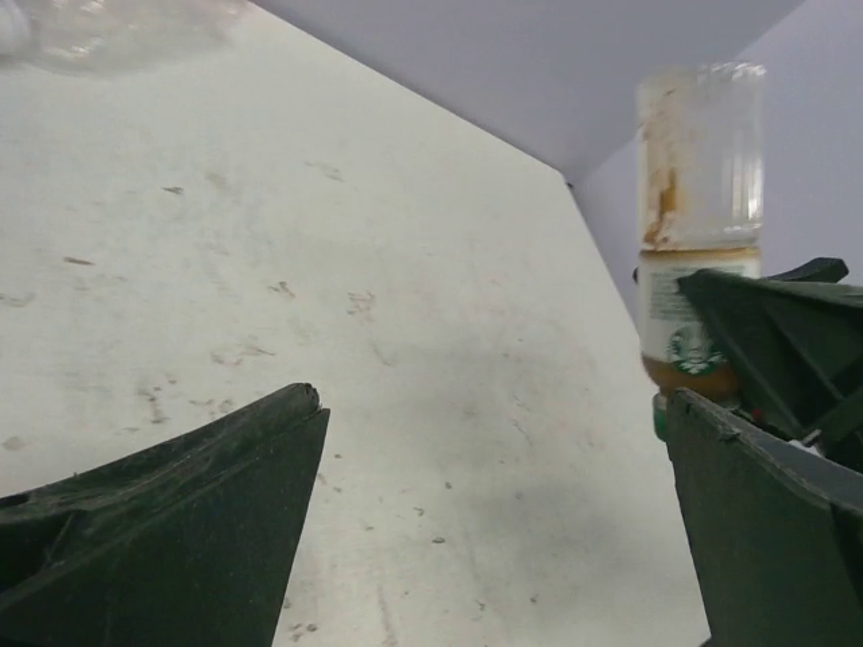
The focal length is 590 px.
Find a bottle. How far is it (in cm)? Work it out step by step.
Position in the image: (697, 101)
Endpoints: (641, 241), (757, 241)
Apparent span = 757 - 641 = 116 px
Actual span: about 4.8 cm
Depth = focal length * actual span / apparent span = 590 * 4.8 / 116 = 24.4 cm
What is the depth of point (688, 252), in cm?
24.7
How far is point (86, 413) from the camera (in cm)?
28.5
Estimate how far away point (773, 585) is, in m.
0.09
